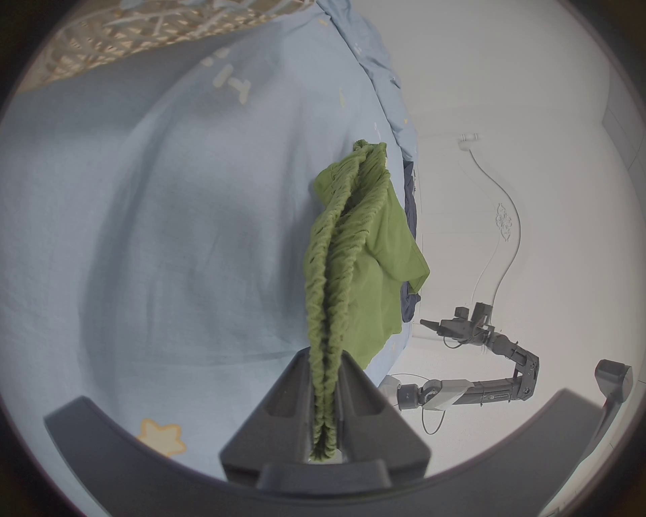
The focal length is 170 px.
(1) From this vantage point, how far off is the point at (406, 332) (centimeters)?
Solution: approx. 73.7 cm
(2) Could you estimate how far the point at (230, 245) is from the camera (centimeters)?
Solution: approx. 10.2 cm
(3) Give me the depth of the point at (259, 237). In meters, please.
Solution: approx. 0.121 m
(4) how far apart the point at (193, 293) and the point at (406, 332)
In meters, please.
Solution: approx. 0.870 m
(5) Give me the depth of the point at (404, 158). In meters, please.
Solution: approx. 0.728 m
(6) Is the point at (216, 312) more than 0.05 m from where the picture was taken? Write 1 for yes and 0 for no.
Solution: 1
